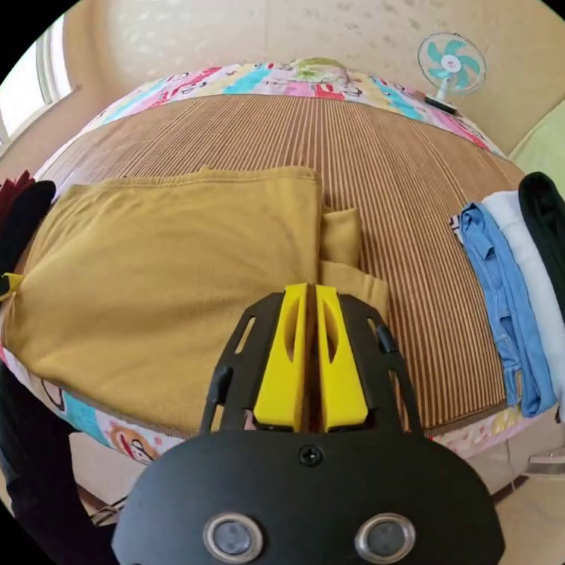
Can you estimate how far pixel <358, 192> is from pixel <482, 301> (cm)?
The distance is about 31.5 cm.
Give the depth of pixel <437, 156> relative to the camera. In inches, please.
Estimated at 19.0 in.
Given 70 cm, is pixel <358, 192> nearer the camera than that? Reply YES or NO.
YES
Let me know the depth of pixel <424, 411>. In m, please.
Roughly 0.188 m.
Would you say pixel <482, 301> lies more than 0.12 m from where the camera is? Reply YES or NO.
YES
